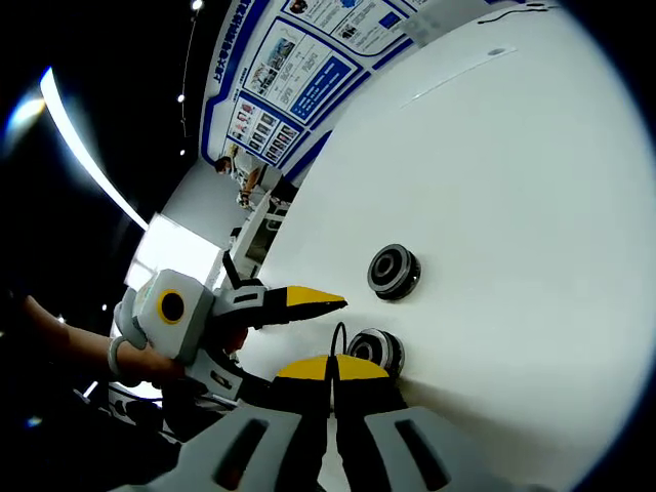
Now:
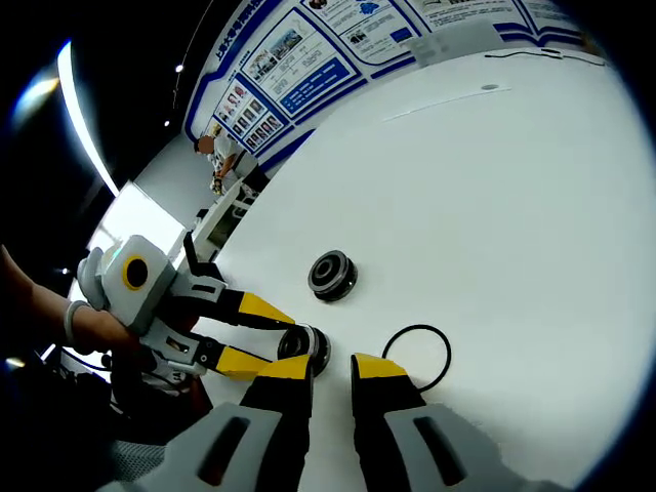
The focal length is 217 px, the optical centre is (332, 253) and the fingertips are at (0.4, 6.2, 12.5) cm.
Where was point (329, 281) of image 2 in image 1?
[393, 278]
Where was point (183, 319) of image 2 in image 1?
[232, 337]
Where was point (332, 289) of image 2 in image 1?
[397, 287]
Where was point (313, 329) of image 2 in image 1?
[383, 334]
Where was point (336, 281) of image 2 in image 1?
[401, 277]
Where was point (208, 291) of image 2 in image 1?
[251, 299]
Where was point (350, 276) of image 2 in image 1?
[413, 269]
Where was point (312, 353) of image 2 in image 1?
[387, 359]
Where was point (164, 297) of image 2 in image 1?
[207, 321]
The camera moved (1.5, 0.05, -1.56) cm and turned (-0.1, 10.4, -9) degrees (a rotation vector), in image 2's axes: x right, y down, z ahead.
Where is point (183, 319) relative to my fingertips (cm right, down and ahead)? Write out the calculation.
Match in image 1: (232, 337)
Lens distortion: too large to triangulate
Depth ≈ 17.0 cm
Right of the camera ≈ -14.5 cm
Down from the camera ≈ 6.4 cm
From the fingertips = (right, down, depth) − fingertips = (-14.5, 6.4, 17.0) − (0.4, 6.2, 12.5) = (-14.9, 0.2, 4.5) cm
Would the fingertips close on that exact spot? no
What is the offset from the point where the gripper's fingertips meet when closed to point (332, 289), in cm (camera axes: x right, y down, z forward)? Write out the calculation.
Match in image 1: (397, 287)
Lens distortion: too large to triangulate
Depth ≈ 17.2 cm
Right of the camera = (x − centre x) × depth / focal length = (332 − 332) × 17.2 / 217 = 0.0 cm
Down from the camera = (y − centre y) × depth / focal length = (289 − 253) × 17.2 / 217 = 2.9 cm
From the fingertips = (right, down, depth) − fingertips = (0.0, 2.9, 17.2) − (0.4, 6.2, 12.5) = (-0.4, -3.3, 4.7) cm
Would the fingertips close on that exact spot? no
